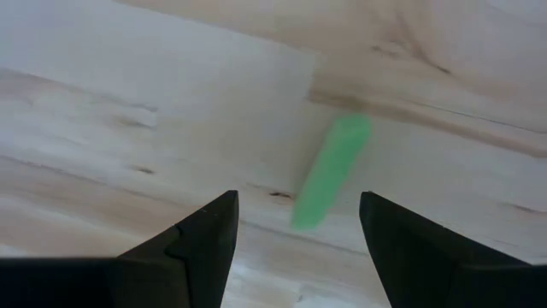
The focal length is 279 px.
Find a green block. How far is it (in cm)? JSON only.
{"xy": [332, 169], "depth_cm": 13.7}
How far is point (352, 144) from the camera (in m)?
0.130
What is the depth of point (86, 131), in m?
0.150
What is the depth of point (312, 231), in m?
0.154
